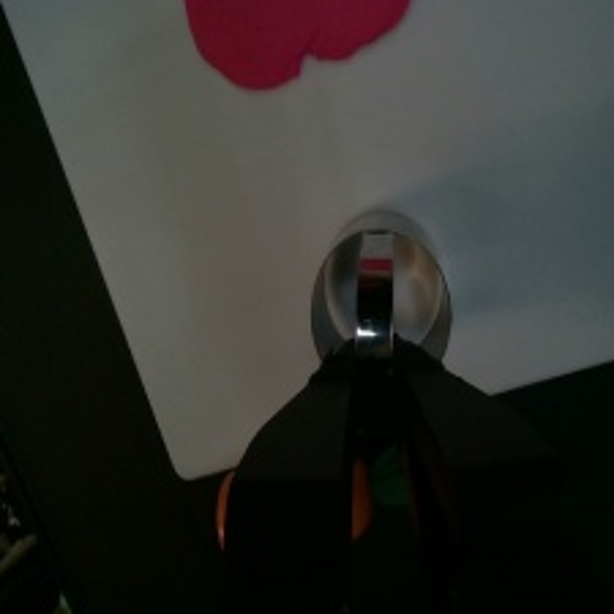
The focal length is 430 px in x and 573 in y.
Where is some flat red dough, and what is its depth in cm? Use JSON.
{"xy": [296, 15], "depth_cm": 17.5}
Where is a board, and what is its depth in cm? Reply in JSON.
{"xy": [519, 156], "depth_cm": 18.0}
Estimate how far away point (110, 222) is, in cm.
20.2
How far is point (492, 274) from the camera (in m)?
0.19
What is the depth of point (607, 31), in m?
0.17
